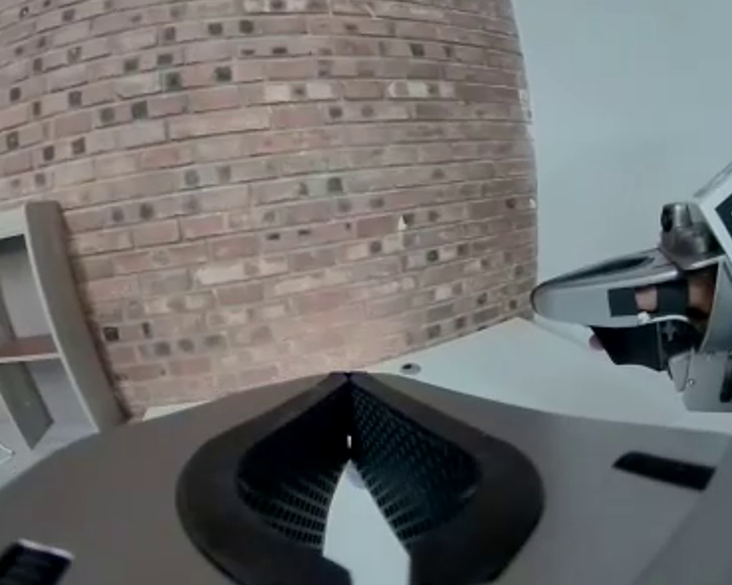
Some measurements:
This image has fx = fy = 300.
3D dist point 510,84 to point 96,240: 1.240 metres.
point 413,322 range from camera: 0.882 metres.
more distant: point 514,175 or point 594,284: Point 514,175.
depth reading for point 96,240: 0.531 metres.
point 199,80 distance from viewpoint: 0.498 metres.
distance camera to point 510,84: 0.759 metres.
